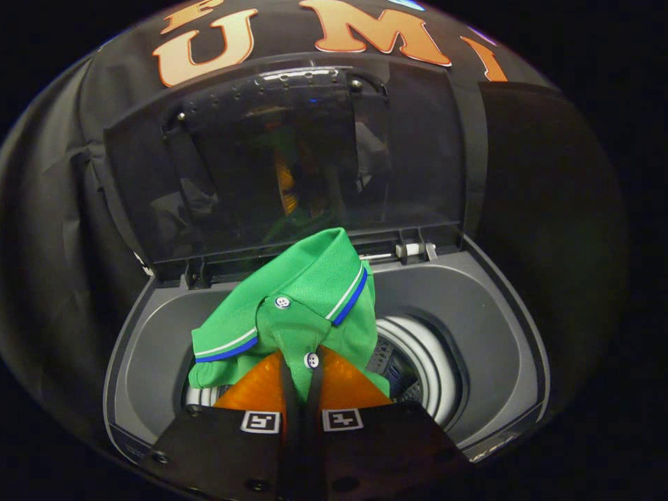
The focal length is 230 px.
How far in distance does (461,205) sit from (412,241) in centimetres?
7.1

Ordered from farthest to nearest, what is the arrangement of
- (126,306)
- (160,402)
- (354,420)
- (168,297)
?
(126,306)
(168,297)
(160,402)
(354,420)

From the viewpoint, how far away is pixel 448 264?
199mm

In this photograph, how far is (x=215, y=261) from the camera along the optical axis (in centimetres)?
20.6

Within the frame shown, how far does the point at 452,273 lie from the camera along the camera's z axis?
7.55 inches

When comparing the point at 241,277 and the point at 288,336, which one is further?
the point at 241,277

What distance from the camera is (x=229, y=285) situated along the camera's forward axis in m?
0.19

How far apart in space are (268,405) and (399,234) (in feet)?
0.64

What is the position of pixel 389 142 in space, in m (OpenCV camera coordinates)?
(0.051, -0.106, 0.174)

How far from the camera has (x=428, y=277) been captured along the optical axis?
202 millimetres

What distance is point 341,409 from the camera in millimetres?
73

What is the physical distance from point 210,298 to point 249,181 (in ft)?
0.42

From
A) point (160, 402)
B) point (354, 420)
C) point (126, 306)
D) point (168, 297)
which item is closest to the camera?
point (354, 420)

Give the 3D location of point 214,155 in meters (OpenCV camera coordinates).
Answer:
(-0.099, -0.096, 0.161)

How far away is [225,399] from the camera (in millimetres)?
72

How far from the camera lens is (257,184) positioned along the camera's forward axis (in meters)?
0.18

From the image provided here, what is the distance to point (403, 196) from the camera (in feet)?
0.66

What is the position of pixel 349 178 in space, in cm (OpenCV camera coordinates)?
(1.5, -7.1, 18.9)

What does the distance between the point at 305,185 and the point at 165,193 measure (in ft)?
0.45

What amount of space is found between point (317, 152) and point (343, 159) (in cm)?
2.3

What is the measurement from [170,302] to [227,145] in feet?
0.57

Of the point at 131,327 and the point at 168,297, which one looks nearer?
the point at 131,327

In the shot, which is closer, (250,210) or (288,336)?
(288,336)
